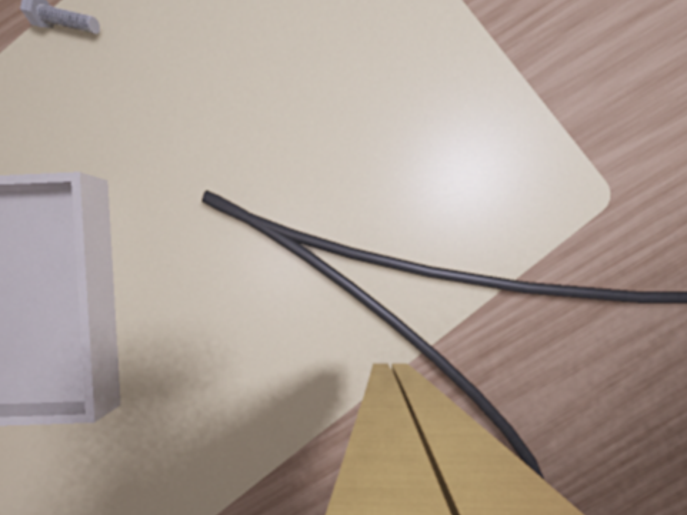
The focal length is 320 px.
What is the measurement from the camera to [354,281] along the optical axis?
0.577 feet

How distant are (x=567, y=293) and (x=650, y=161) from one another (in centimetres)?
8.6

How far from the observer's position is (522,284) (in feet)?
0.548

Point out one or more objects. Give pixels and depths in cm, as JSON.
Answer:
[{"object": "bolt", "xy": [56, 16], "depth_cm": 16.9}]

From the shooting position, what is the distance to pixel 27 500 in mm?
182

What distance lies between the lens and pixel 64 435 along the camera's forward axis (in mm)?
181

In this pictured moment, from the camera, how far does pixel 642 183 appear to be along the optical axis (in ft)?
0.569

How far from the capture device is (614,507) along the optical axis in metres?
0.176

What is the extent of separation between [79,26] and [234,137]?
0.314 feet

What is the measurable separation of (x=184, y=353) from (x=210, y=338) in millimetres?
17

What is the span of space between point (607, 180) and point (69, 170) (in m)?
0.295

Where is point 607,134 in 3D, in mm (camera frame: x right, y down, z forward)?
(143, -66, 174)

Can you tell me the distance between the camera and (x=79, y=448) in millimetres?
181

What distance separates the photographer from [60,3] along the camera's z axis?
17.8 cm

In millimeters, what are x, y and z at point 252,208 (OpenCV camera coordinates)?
(-50, -26, 177)
